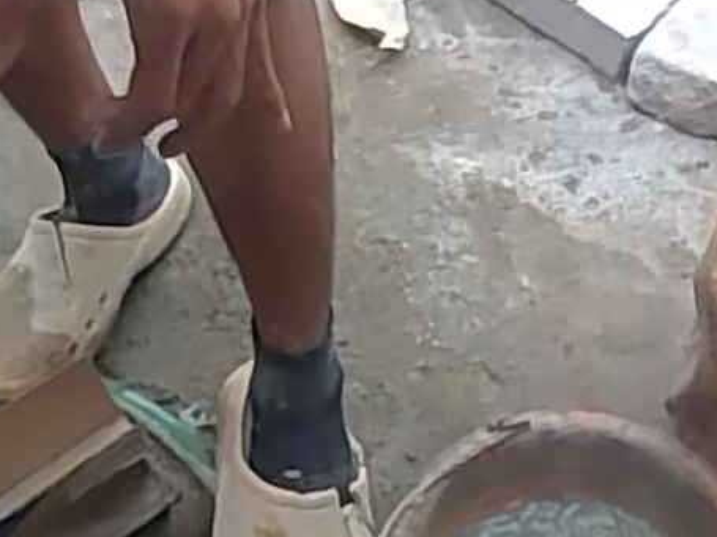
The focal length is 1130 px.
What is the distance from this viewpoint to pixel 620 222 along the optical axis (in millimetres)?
1047

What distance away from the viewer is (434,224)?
41.57 inches

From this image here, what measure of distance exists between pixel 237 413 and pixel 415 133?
0.383 metres

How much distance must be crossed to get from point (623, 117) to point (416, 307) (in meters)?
0.312

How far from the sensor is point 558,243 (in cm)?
103.7

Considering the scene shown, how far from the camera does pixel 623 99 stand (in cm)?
112.9

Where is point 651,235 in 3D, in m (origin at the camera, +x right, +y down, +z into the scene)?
(0.275, -0.031, 1.032)

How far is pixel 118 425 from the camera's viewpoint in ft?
2.754

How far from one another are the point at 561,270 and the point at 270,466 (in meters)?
0.344

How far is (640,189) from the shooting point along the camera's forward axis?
41.89 inches

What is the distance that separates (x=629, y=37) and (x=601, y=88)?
68 mm

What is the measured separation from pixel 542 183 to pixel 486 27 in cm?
22.9

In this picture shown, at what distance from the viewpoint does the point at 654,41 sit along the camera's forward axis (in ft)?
3.557

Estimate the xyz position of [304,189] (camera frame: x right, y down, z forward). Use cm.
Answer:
(-3.2, -4.9, 69.4)

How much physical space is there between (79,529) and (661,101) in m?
0.673

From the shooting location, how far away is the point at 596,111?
3.702ft

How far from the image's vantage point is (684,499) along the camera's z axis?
2.352ft

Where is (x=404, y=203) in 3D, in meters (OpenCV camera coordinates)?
(0.046, -0.062, 1.074)
